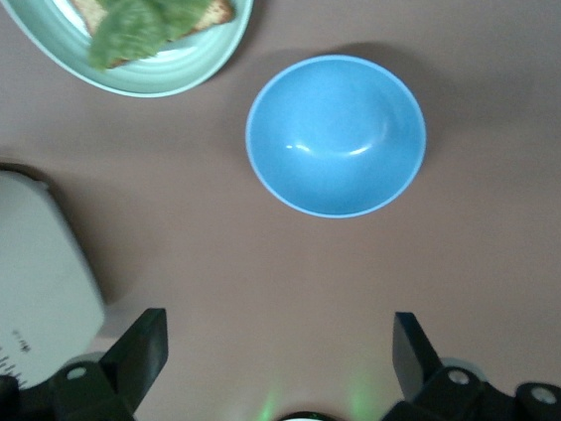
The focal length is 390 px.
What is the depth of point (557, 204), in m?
0.358
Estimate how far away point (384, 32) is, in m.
0.296
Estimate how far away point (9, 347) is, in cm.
35.0
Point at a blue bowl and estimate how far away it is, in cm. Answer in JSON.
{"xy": [336, 127], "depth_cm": 32.6}
